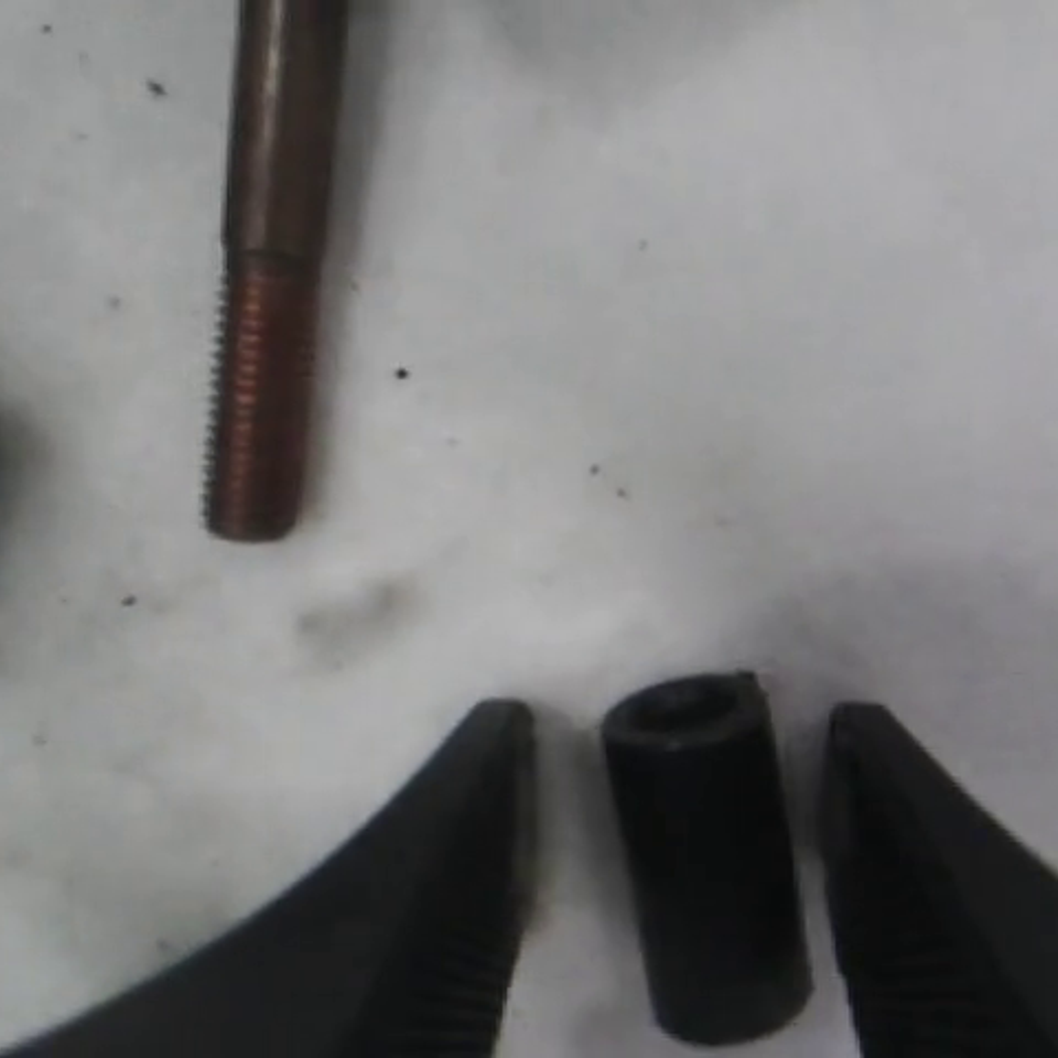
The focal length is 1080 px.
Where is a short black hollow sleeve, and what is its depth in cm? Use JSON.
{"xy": [706, 860], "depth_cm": 10.8}
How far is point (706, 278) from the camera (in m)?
0.117
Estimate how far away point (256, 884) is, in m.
0.125
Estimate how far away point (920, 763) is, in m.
0.101
